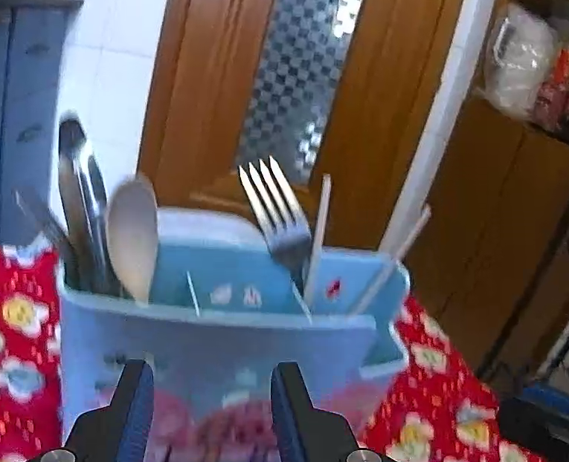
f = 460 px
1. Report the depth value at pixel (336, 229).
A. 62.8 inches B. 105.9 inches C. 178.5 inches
A.
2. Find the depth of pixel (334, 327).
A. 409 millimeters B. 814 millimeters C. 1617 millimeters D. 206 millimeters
D.
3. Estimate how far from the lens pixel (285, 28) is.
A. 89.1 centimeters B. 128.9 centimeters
B.
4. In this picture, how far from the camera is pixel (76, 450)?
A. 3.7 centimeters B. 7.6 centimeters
B.
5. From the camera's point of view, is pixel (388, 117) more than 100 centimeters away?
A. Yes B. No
A.
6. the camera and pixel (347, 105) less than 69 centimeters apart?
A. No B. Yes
A.
